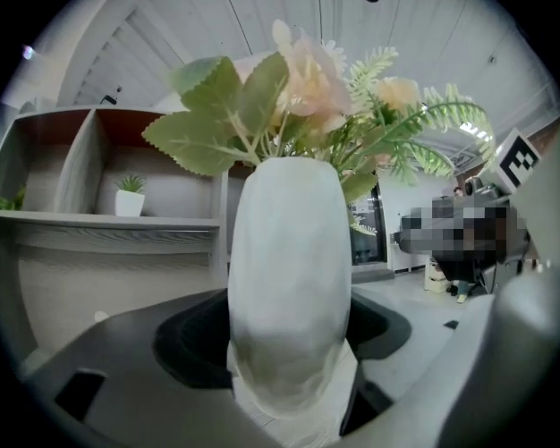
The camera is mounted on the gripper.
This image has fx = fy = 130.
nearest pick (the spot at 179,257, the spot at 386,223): spot at 179,257
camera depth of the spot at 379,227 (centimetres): 285
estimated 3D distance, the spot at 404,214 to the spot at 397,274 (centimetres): 155
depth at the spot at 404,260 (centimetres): 258
